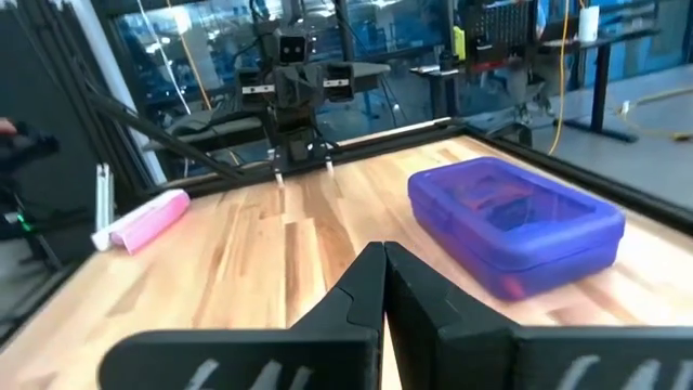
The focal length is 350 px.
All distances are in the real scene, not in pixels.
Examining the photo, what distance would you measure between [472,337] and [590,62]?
4305 millimetres

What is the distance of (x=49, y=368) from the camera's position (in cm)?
33.9

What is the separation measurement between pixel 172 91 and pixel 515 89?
3.069 metres

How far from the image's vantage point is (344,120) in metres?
3.581

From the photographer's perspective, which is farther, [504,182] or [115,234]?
[115,234]

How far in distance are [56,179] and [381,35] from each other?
10.803 ft

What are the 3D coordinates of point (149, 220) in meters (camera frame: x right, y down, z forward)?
(-0.337, 0.042, 0.577)

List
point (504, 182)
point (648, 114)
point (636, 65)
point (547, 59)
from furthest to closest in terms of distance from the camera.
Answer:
point (636, 65) → point (648, 114) → point (547, 59) → point (504, 182)

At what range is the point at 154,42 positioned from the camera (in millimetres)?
3194

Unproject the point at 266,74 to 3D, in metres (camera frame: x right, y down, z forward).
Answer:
(-0.132, -0.184, 0.534)

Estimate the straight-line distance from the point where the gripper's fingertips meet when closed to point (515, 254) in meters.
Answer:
0.226

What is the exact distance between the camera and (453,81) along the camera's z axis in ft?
11.495

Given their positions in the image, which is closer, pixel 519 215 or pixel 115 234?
pixel 519 215

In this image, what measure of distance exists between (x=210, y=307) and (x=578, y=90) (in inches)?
162.14

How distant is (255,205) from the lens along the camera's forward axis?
24.69 inches

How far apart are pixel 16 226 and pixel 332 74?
70.3cm

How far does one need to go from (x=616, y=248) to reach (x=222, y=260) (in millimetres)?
446

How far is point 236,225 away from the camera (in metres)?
0.564

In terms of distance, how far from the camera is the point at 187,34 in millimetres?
3203

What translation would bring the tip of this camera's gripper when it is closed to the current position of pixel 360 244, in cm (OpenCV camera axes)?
(-0.2, 4.5, 33.9)

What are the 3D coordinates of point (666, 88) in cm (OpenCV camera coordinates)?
(314.5, -107.0, 349.5)

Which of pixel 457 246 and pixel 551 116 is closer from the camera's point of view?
pixel 457 246

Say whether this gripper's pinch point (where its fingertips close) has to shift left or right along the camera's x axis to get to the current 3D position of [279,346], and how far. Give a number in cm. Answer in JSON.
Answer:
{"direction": "left", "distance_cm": 1.8}

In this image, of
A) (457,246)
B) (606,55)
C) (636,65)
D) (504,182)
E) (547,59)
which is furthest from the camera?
(636,65)

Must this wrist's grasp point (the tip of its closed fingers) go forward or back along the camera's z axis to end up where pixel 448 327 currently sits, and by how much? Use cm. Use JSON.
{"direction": "back", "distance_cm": 5.1}

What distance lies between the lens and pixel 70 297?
451 millimetres

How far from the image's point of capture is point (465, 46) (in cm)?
224.5
